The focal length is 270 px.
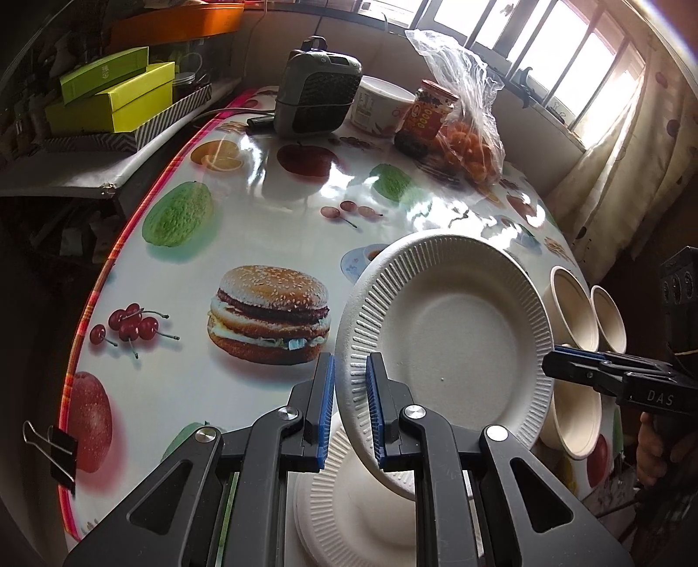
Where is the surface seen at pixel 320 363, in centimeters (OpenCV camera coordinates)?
(-1.1, 3.0, 11.1)

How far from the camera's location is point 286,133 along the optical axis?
1.036 ft

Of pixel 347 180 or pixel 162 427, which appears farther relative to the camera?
pixel 347 180

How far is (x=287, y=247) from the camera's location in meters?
0.23

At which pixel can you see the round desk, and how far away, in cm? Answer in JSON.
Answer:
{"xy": [270, 218], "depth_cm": 24.6}

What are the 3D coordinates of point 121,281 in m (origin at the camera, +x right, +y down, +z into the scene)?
(-0.192, -0.010, 0.169)

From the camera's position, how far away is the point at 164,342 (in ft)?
0.53

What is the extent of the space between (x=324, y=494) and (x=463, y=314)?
14.1cm

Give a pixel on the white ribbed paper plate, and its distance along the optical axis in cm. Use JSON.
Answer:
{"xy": [449, 336], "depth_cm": 15.4}

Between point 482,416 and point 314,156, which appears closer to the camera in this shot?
point 482,416

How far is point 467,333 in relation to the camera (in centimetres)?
15.9

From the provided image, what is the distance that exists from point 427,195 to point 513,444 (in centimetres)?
34.6

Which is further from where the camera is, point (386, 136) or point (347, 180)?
point (386, 136)

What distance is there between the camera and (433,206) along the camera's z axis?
1.103 feet

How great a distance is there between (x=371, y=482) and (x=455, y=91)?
56.1 cm

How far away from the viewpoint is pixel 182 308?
178 mm

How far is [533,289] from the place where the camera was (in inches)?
6.63

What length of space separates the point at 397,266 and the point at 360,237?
125 mm

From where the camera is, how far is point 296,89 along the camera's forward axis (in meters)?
0.25
